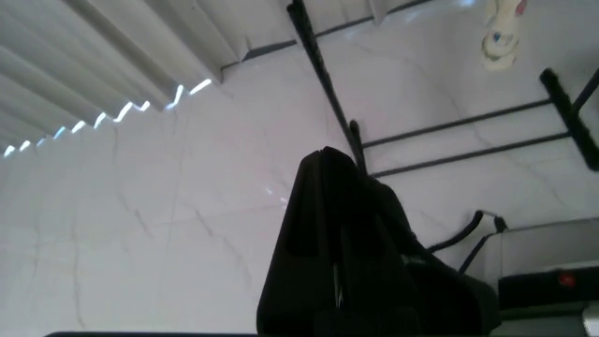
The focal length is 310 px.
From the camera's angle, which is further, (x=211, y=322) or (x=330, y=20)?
(x=330, y=20)

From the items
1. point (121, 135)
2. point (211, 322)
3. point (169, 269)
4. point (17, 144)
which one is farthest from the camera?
point (17, 144)

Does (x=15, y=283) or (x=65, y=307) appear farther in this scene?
(x=15, y=283)

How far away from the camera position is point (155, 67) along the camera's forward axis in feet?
5.554

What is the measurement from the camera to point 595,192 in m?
0.934

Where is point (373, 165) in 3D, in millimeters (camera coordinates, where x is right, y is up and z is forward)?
(306, 16, 1225)

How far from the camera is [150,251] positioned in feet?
4.726

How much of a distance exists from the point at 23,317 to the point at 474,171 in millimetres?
2230

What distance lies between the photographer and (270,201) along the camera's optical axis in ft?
4.341

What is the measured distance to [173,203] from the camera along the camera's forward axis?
1515 millimetres

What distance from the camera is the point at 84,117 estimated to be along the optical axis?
1.976 meters

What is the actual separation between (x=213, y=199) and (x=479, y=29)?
4.593ft

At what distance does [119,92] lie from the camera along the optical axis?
71.39 inches

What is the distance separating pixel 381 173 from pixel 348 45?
0.745 metres

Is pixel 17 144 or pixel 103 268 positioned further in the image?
pixel 17 144

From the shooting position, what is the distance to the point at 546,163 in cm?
101.3

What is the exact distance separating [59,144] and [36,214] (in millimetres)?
508

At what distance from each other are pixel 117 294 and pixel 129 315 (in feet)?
0.436

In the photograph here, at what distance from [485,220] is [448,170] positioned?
0.688 feet

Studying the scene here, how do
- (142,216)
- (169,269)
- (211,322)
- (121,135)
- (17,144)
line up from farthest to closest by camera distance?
1. (17,144)
2. (121,135)
3. (142,216)
4. (169,269)
5. (211,322)

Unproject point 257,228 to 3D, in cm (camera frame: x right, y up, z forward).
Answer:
(-17.0, -25.3, 129.0)

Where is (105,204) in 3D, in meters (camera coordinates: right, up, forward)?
(-1.078, -0.197, 1.684)

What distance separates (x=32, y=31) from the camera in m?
1.435
